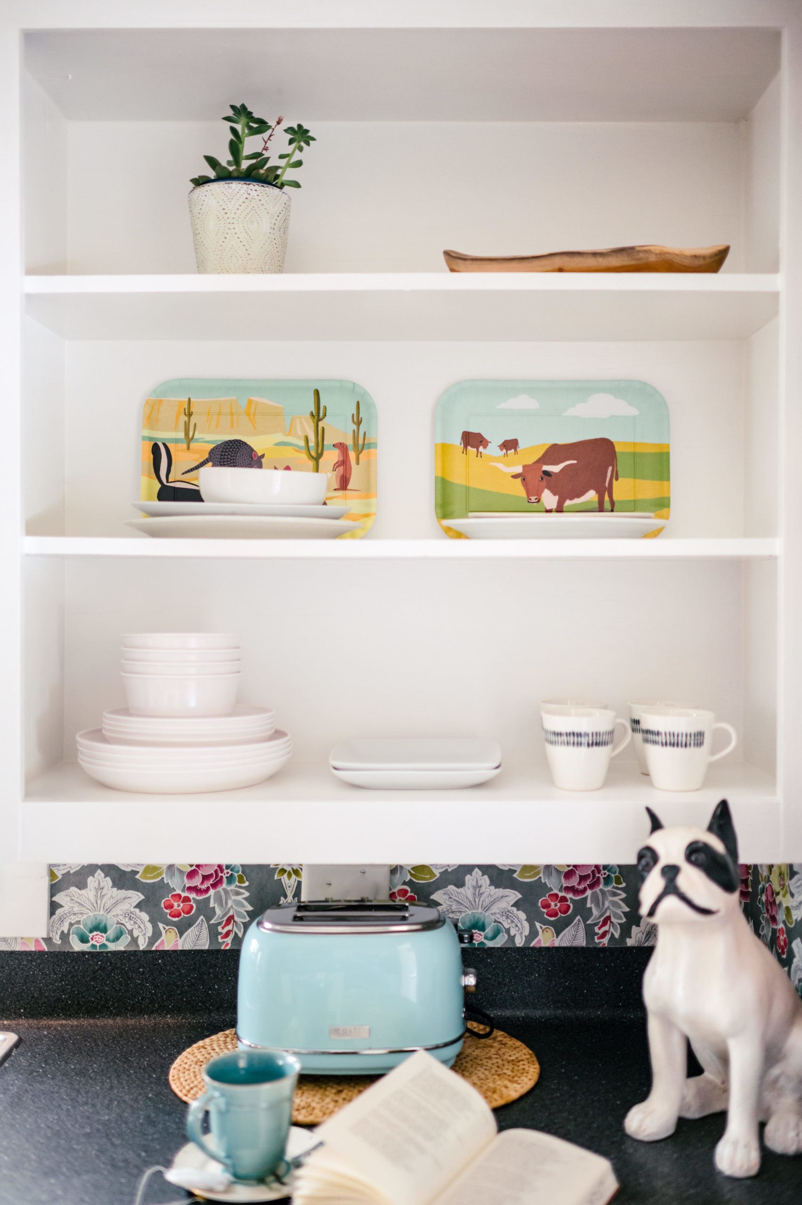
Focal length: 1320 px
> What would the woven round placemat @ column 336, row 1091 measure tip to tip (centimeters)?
approximately 43.3 cm
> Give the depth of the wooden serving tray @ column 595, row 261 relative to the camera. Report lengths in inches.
approximately 61.3 in
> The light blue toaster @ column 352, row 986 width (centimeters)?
approximately 26.5 cm
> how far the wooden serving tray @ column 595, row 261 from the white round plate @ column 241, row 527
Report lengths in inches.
approximately 20.5 in
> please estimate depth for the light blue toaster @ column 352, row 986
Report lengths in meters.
approximately 1.502 m
